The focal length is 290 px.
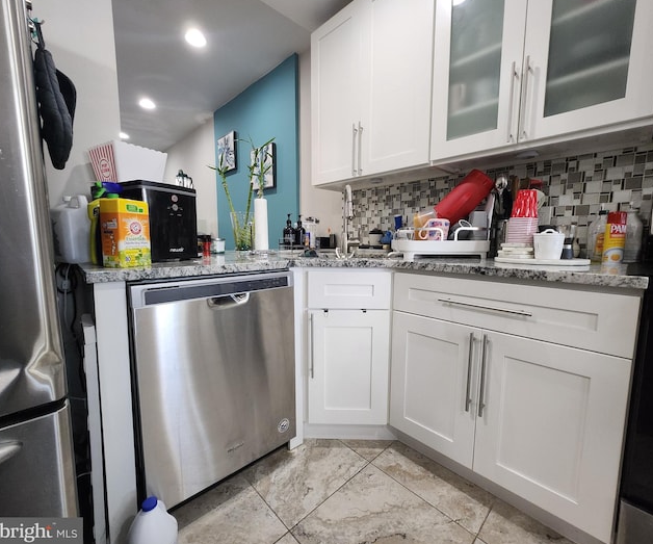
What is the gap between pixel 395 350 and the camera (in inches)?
51.6

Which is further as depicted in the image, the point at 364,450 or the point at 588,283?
the point at 364,450

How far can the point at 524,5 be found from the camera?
42.3 inches

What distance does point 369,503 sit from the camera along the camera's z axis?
108cm

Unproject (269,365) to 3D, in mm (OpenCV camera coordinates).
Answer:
(-231, 381, 1192)

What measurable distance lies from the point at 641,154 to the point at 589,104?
1.14 feet

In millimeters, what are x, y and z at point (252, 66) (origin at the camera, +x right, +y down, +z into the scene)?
(-640, -1772, 2503)

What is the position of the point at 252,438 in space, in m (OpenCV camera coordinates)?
(-0.29, 0.65, 1.15)

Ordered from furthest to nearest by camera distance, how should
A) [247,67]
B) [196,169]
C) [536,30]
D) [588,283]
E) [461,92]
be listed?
[196,169], [247,67], [461,92], [536,30], [588,283]

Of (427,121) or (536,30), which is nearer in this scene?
(536,30)

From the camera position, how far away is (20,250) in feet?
1.43

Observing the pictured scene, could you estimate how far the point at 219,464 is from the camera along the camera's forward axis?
106cm

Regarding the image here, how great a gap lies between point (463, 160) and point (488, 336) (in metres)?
0.79

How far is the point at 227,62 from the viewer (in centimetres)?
247

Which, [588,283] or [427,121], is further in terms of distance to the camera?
[427,121]

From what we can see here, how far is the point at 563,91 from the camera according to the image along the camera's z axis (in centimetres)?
106

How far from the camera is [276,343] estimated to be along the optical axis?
1.20 metres

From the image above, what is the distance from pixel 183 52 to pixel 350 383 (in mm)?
2792

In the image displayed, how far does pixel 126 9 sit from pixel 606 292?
2.96m

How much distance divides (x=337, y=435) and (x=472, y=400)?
69 cm

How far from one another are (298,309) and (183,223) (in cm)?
59

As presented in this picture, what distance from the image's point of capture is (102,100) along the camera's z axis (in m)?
1.23

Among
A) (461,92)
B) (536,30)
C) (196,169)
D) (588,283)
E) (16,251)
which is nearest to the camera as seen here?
(16,251)
